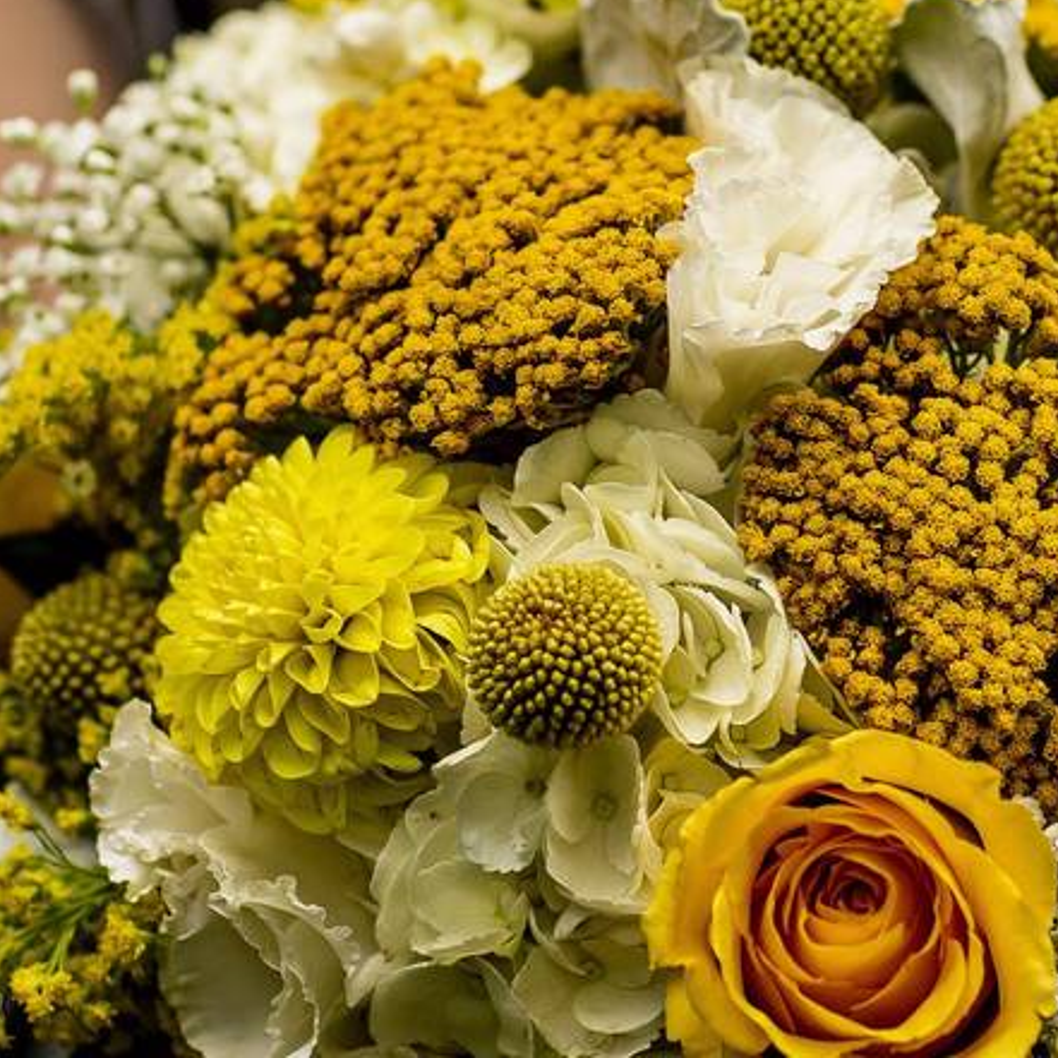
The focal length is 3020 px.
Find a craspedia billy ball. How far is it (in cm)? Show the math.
Location: (564, 656)
Edge pixels: (473, 699), (651, 615)
Span in the image = √((651 − 473)² + (699 − 615)²) = 197 px
Real span ≈ 2.8 cm
Depth = focal length × real span / span in the image = 3020 × 2.8 / 197 = 42.9 cm
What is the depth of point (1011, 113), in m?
0.503
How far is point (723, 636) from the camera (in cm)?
45.2
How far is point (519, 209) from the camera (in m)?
0.476
